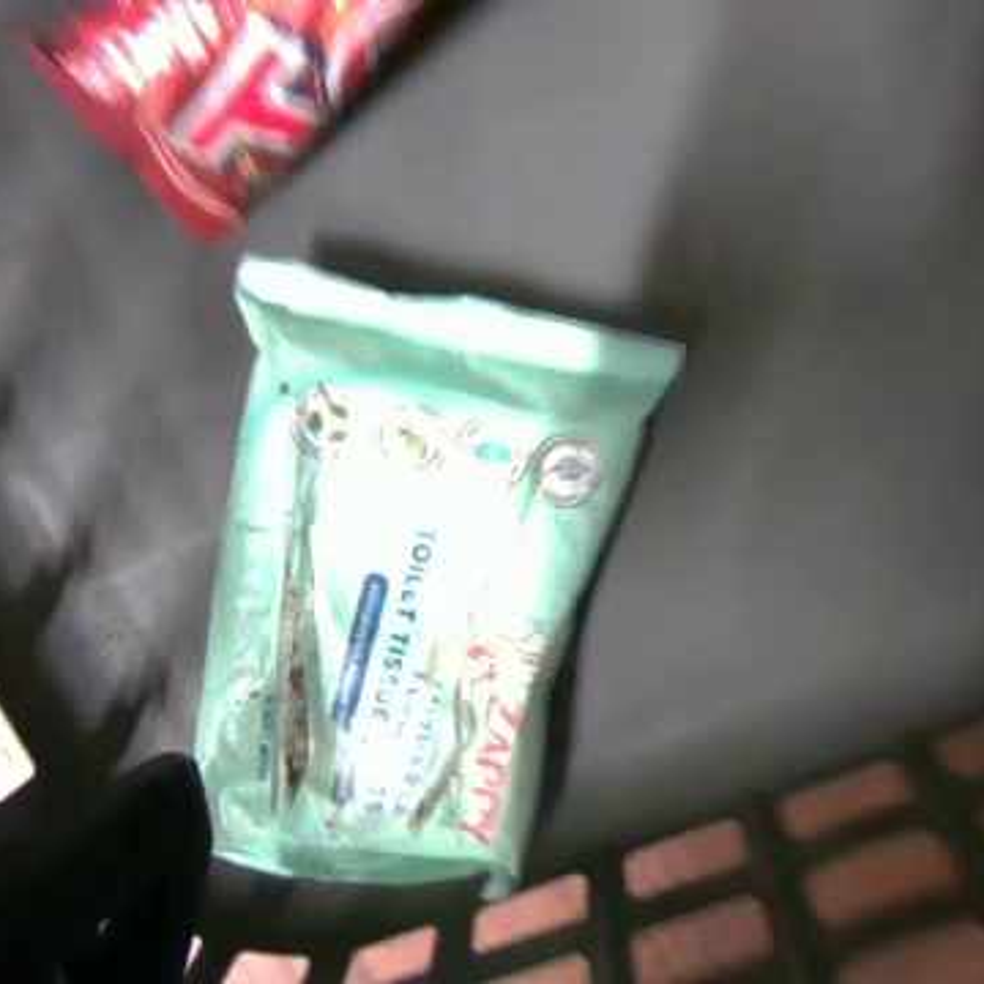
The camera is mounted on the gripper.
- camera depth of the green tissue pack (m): 0.178
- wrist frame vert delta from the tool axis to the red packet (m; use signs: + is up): 0.069
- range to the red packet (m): 0.160
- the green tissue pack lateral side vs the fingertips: left
